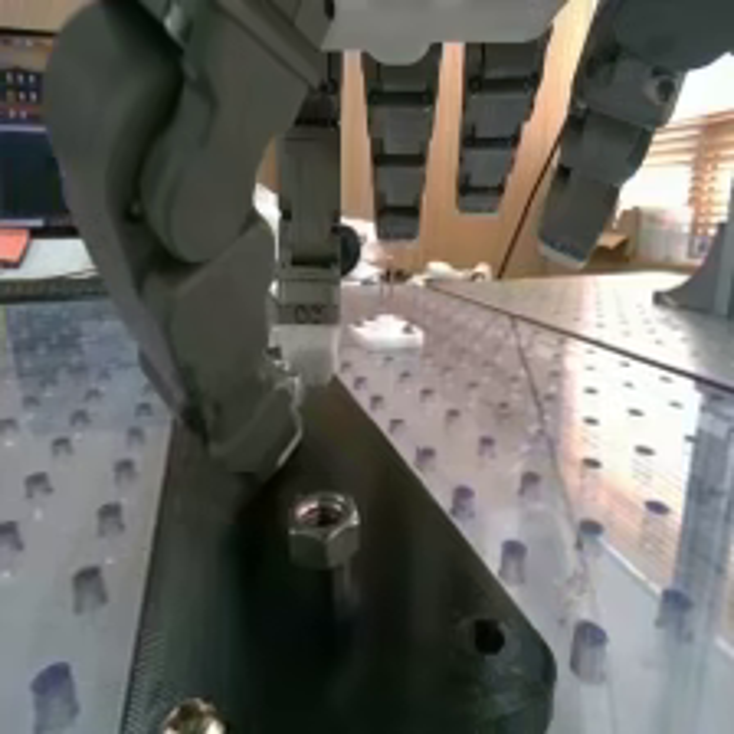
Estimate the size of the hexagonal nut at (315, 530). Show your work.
Actual size ≈ 1.3 cm
Edges: (289, 530), (358, 530)
Apparent size = 358 - 289 = 69 px
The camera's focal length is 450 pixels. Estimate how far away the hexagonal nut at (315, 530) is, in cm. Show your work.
Distance = focal length · actual size / apparent size = 450 · 1.3 / 69 = 8.5 cm
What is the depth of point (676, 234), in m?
2.655
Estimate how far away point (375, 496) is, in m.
0.121
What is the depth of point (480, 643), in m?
0.084
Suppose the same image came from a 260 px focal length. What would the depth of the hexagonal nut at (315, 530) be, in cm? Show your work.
Distance = focal length · actual size / apparent size = 260 · 1.3 / 69 = 4.9 cm
